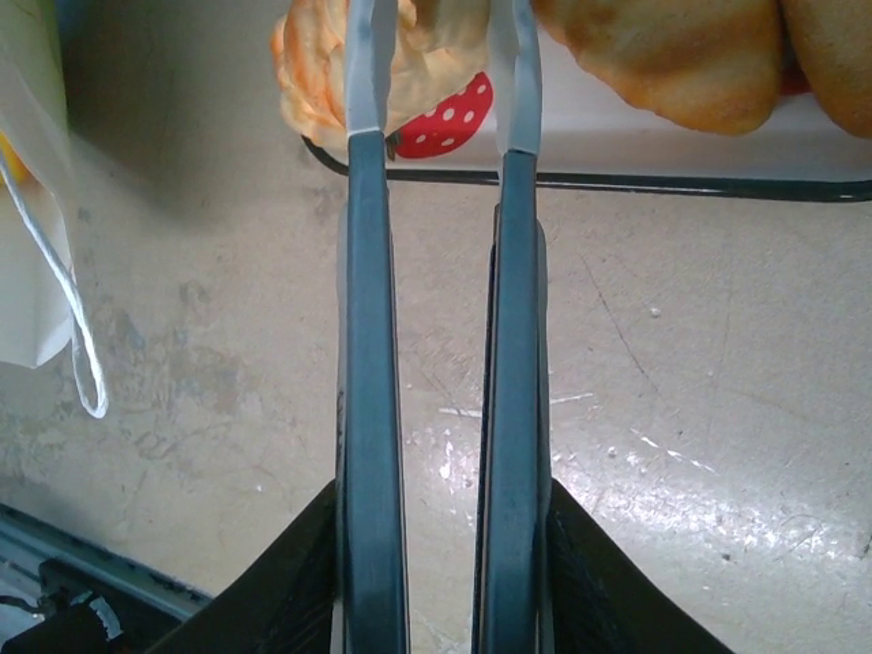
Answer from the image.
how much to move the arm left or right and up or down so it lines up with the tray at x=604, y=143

6.0 centimeters to the right / 4.0 centimeters up

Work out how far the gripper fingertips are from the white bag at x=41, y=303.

27.3 centimeters

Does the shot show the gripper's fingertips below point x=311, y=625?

no

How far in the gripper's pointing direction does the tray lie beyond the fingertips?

14.1 centimeters

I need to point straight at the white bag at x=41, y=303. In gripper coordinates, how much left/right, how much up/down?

20.7 centimeters to the left / 4.3 centimeters down

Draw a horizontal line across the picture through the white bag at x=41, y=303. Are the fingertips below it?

yes

